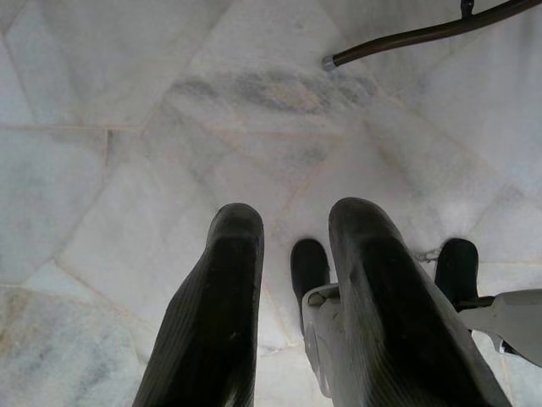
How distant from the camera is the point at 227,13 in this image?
2.202ft

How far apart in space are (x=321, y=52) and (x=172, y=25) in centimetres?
29.8

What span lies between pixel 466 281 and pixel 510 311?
200 millimetres

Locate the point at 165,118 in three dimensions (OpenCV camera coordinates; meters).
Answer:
(-0.213, -0.165, 0.672)

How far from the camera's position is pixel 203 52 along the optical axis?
67.2 cm

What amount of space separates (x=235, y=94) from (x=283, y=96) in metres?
0.092

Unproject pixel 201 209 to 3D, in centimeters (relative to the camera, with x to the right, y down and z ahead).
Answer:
(-14.2, 1.2, 66.9)

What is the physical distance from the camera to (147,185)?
67.2cm

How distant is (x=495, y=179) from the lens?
2.147ft

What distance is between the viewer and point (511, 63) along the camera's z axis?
65.6 cm

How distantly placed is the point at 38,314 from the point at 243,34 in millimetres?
681

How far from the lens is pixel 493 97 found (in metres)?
0.656

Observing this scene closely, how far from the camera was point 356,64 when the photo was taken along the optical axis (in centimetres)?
66.0

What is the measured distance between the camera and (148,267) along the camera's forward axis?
26.42 inches

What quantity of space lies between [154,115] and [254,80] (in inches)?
8.14

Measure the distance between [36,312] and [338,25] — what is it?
814 millimetres

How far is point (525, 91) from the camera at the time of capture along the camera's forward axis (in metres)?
0.655

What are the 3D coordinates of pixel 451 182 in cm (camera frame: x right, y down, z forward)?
(33.8, -3.9, 65.6)
